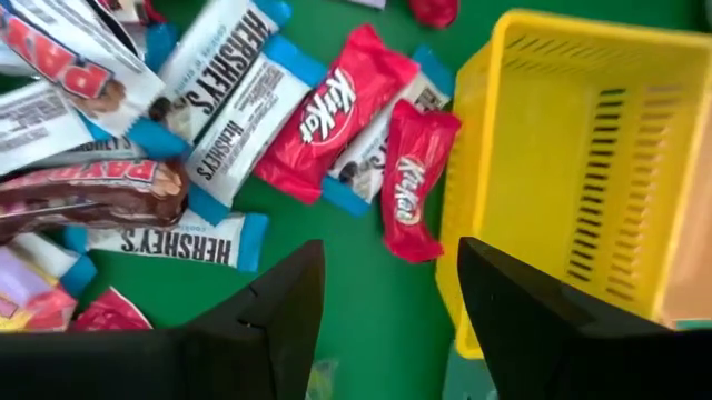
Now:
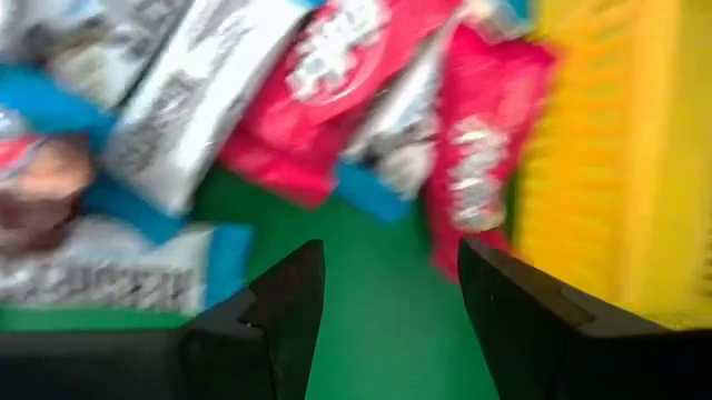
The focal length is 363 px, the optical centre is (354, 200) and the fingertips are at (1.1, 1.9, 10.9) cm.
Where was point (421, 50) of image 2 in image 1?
[378, 113]
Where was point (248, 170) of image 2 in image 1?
[271, 180]
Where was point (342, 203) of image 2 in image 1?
[326, 203]
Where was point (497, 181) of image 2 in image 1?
[421, 195]
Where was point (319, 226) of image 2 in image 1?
[312, 216]
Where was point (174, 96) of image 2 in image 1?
[228, 136]
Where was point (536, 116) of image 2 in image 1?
[445, 157]
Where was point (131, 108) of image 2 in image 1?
[203, 143]
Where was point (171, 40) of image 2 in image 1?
[227, 105]
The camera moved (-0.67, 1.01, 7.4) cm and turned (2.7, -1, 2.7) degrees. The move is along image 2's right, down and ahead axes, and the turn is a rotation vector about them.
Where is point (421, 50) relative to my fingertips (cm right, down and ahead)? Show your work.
Same point in image 1: (378, 113)
Lens distortion: small
With the camera's turn undone = (378, 113) rotated by (-2.7, 1, -2.7) degrees = (380, 130)
Shift in y = 130 - 50 = 80 px
Pixels from centre = 130 - 200 = -70 px
Depth = (focal length × move down - pixels from centre × move ahead) / shift = (363 × 1.01 - (-70) × 7.4) / 80 = (366.63 - (-518)) / 80 = 884.63 / 80 = 11.1 cm
Right of the camera = (x - centre x) × depth / focal length = (421 - 354) × 11.1 / 363 = 2.0 cm
Down from the camera = (y - centre y) × depth / focal length = (50 - 200) × 11.1 / 363 = -4.6 cm
From the fingertips = (right, down, depth) - fingertips = (2.0, -4.6, 11.1) - (1.1, 1.9, 10.9) = (0.9, -6.5, 0.2) cm
Would closing now pinch that exact spot? no
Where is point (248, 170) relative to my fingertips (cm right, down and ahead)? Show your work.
Same point in image 1: (271, 180)
Lens distortion: small
With the camera's turn undone = (271, 180) rotated by (-2.7, 1, -2.7) degrees = (277, 201)
Shift in y = 201 - 170 = 31 px
Pixels from centre = 201 - 200 = 1 px
Depth = (focal length × move down - pixels from centre × move ahead) / shift = (363 × 1.01 - 1 × 7.4) / 31 = (366.63 - 7.4) / 31 = 359.23 / 31 = 11.6 cm
Right of the camera = (x - centre x) × depth / focal length = (248 - 354) × 11.6 / 363 = -3.4 cm
Down from the camera = (y - centre y) × depth / focal length = (170 - 200) × 11.6 / 363 = -1.0 cm
From the fingertips = (right, down, depth) - fingertips = (-3.4, -1.0, 11.6) - (1.1, 1.9, 10.9) = (-4.5, -2.9, 0.7) cm
Would closing now pinch that exact spot? no
